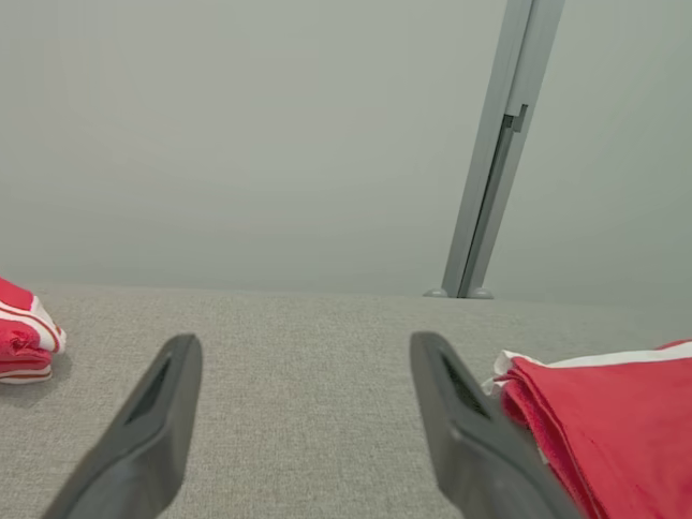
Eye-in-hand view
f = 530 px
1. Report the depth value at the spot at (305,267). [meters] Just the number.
0.748
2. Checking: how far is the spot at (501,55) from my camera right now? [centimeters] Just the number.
66.6
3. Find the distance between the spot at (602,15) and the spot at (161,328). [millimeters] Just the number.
636
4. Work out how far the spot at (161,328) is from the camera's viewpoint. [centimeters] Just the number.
36.4
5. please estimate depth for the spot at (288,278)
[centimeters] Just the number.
75.0
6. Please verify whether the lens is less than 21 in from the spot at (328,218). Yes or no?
no
